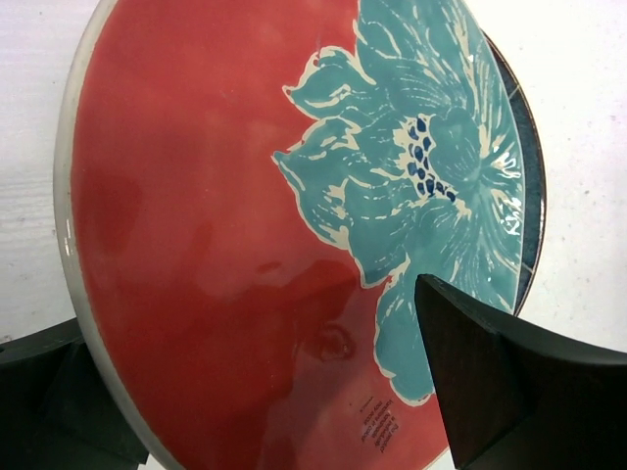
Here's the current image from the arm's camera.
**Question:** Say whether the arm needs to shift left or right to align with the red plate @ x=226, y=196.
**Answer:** Left, no doubt.

